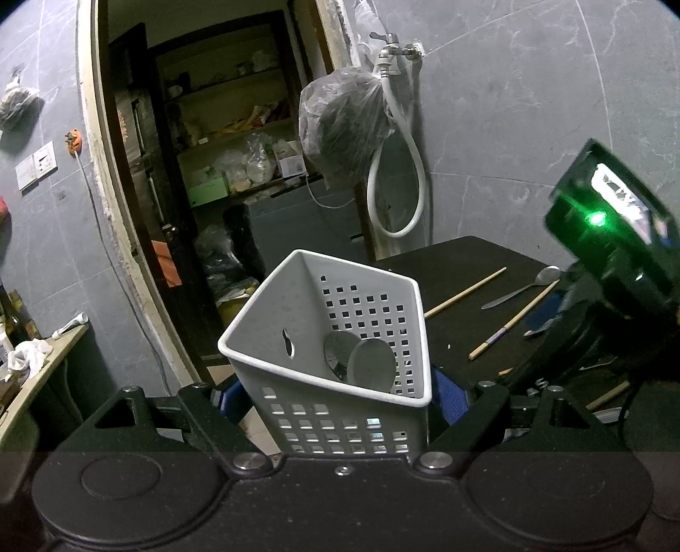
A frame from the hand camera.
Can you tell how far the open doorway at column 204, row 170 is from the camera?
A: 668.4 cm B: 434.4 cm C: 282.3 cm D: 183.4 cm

D: 183.4 cm

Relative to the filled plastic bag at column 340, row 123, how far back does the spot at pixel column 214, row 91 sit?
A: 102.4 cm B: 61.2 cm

A: 102.4 cm

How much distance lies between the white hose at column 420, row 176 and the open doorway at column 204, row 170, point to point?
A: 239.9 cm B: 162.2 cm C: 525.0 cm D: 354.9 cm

B: 162.2 cm

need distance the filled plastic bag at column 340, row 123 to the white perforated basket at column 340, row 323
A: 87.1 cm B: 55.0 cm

B: 55.0 cm

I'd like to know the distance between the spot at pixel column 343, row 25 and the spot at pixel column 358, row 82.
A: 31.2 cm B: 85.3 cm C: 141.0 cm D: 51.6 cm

A: 31.2 cm

